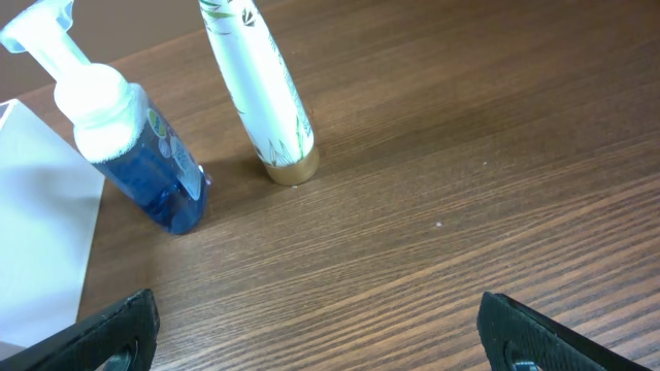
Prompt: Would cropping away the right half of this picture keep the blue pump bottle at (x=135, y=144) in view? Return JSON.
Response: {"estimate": "yes"}

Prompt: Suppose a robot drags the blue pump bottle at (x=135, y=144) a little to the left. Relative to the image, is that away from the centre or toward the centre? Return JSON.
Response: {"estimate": "away from the centre"}

